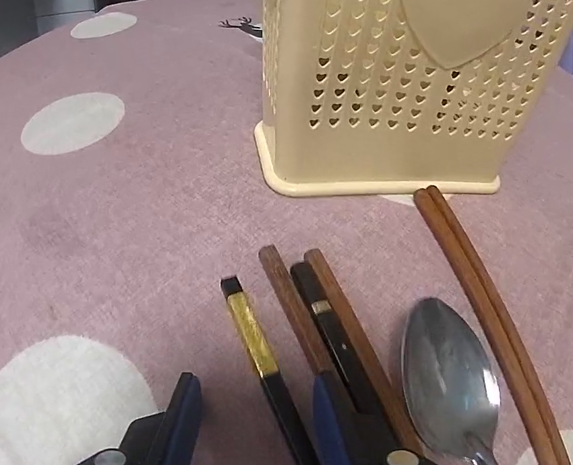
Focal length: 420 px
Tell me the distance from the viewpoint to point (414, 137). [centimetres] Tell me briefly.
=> About 17.8 centimeters from the camera.
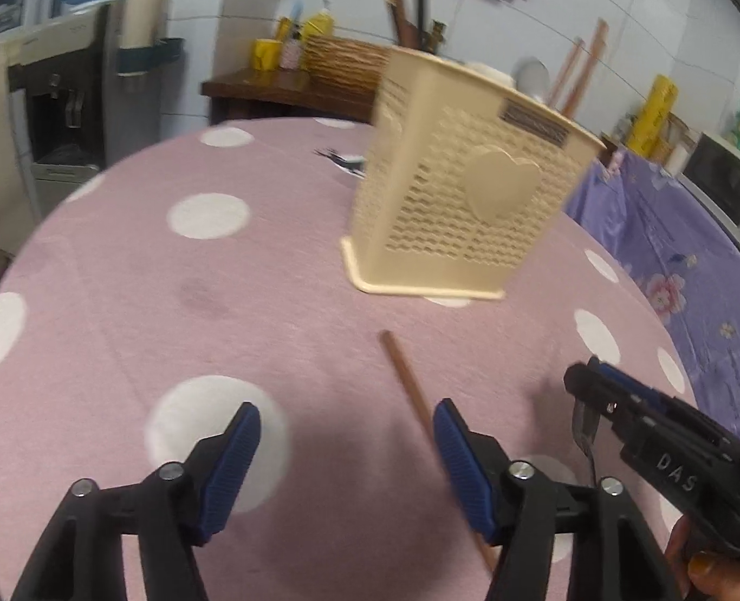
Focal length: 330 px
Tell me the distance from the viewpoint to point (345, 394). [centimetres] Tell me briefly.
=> About 17.0 centimeters from the camera.
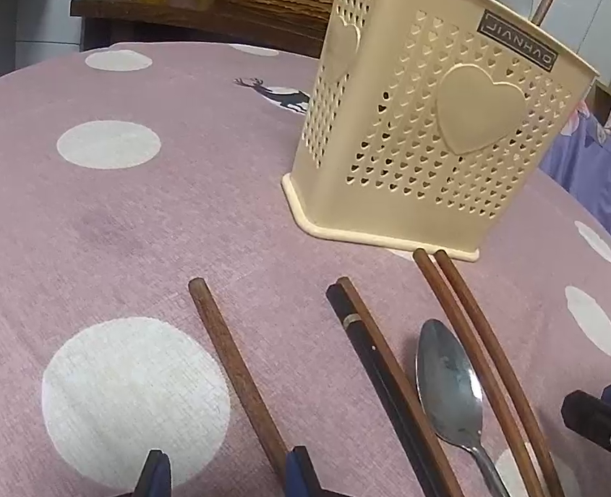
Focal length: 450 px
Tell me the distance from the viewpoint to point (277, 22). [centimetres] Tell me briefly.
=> About 75.7 centimeters from the camera.
